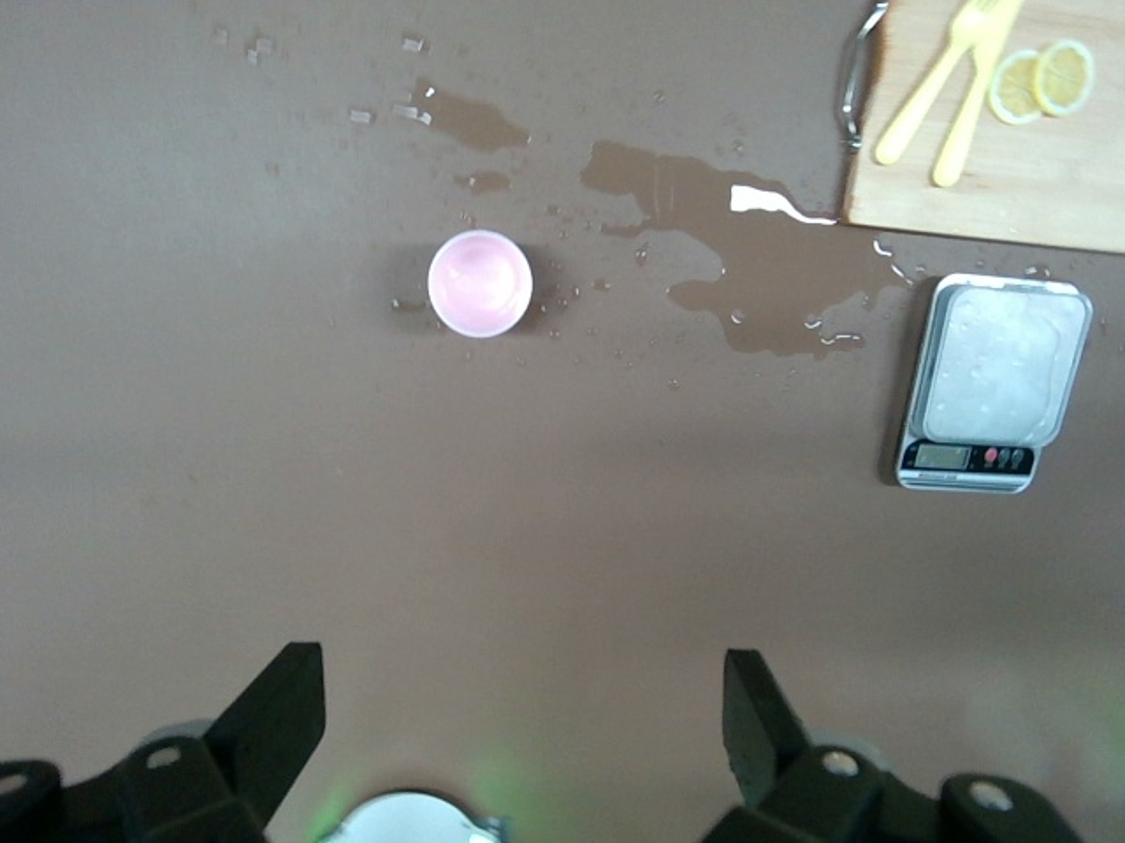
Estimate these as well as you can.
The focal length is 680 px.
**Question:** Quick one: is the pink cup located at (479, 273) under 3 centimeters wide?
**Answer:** no

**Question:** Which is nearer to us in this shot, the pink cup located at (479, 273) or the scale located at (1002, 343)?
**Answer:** the pink cup

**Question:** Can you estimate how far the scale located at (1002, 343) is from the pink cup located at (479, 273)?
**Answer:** 46.9 centimeters

